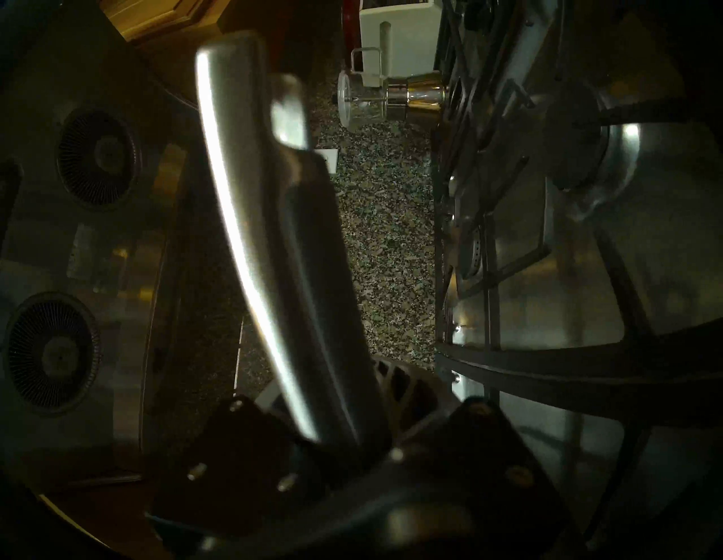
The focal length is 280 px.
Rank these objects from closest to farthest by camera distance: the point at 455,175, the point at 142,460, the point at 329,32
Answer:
the point at 455,175
the point at 142,460
the point at 329,32

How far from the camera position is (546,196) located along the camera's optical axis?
0.165 meters

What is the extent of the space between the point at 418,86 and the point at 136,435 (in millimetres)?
878

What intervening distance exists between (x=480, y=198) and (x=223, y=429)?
301 millimetres

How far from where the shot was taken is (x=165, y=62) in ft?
1.655

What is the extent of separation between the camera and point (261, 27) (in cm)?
60.1

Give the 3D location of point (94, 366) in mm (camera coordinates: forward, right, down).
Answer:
(437, -505, 171)

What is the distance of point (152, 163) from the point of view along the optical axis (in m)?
0.571

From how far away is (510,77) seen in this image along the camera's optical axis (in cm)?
21.4

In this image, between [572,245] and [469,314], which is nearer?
[572,245]

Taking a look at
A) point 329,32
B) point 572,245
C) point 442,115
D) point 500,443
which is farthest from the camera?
point 329,32

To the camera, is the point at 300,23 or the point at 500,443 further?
the point at 300,23

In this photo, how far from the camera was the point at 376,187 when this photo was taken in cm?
62.2

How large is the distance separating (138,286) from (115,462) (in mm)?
384

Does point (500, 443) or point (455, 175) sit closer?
point (500, 443)

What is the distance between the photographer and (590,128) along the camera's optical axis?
4.78 inches

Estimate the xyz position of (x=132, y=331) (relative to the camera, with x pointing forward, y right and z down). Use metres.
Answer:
(0.517, -0.471, 0.113)

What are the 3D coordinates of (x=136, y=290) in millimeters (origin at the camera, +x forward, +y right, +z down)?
(533, -470, 27)

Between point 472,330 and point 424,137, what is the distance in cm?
53.1

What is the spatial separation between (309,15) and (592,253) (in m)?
1.154

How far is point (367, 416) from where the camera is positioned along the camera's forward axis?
6.5 cm

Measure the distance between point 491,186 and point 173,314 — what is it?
2.132ft

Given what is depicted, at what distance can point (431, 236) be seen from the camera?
58.5cm
